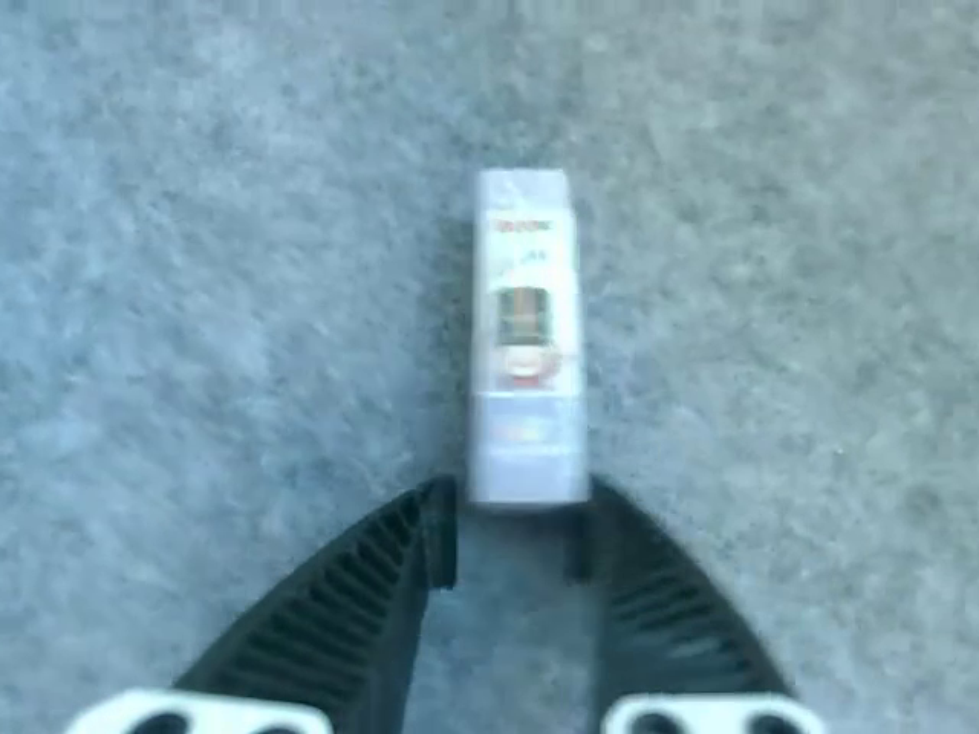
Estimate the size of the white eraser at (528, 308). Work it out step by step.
Real size: about 6.5 cm
Edge pixels: (528, 170), (528, 508)
Size in pixels = 508 - 170 = 338 px
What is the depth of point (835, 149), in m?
0.150
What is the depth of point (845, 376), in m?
0.137
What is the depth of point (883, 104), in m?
0.154
